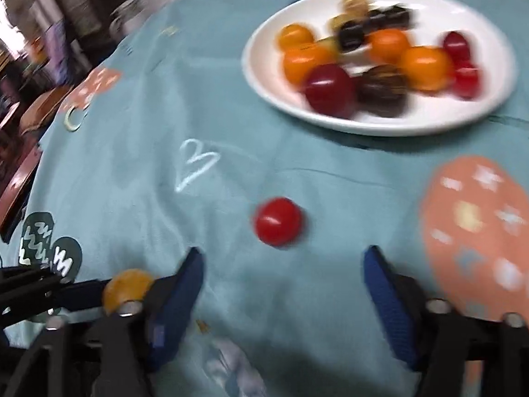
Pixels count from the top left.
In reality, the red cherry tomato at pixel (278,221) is 31 millimeters wide.
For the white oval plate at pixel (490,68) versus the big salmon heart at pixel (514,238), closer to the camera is the big salmon heart.
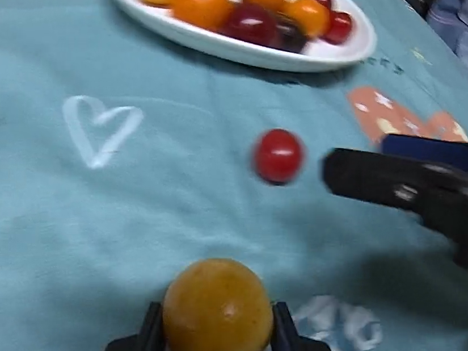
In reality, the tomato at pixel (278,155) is 27 millimeters wide.
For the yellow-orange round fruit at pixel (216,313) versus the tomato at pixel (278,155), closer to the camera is the yellow-orange round fruit.
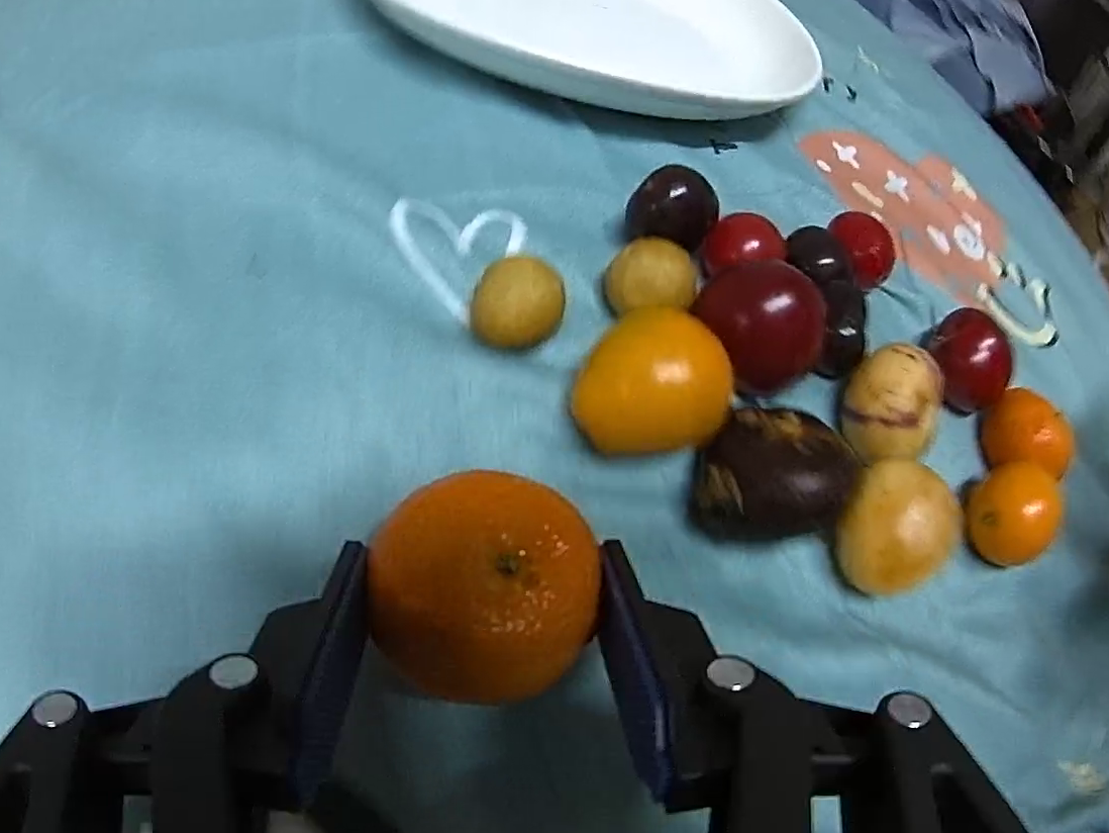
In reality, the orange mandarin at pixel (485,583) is 39 millimeters wide.
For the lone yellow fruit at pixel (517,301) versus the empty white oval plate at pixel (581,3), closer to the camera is the lone yellow fruit.
